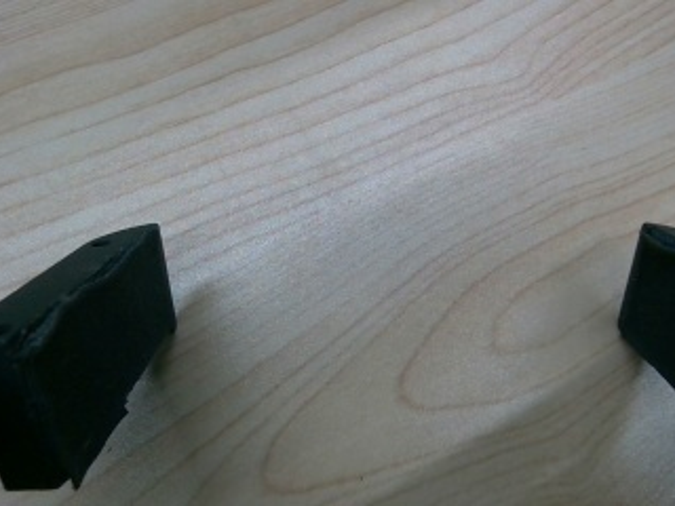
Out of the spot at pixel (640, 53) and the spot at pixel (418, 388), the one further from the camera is the spot at pixel (640, 53).
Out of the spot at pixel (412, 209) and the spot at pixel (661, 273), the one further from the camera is the spot at pixel (412, 209).
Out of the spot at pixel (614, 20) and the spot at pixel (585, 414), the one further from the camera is the spot at pixel (614, 20).
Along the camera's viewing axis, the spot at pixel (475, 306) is 95 mm out.
